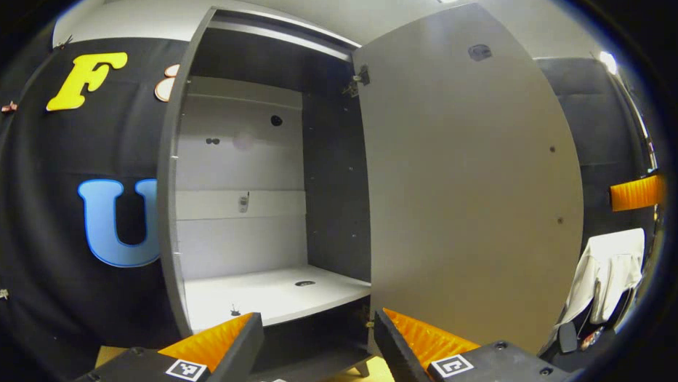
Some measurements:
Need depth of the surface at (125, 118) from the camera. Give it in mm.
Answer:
approximately 455 millimetres
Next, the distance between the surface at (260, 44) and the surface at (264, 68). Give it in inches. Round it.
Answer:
approximately 4 inches
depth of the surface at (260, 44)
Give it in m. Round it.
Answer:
approximately 0.38 metres
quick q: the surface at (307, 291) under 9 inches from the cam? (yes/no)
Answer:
no
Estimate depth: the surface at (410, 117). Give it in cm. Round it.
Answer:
approximately 37 centimetres
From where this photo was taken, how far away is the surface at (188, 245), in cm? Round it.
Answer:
approximately 45 centimetres
